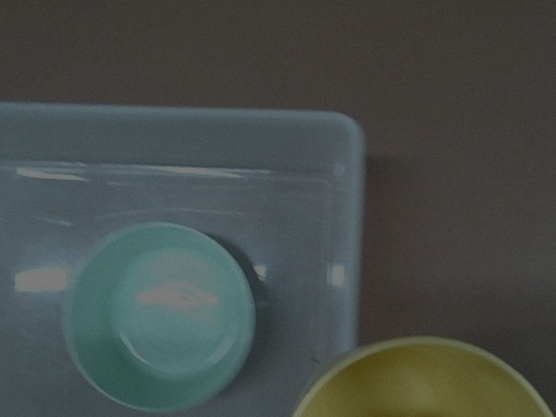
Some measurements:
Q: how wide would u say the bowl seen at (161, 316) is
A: 5.1 in
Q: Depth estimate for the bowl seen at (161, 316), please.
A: 14.9 in
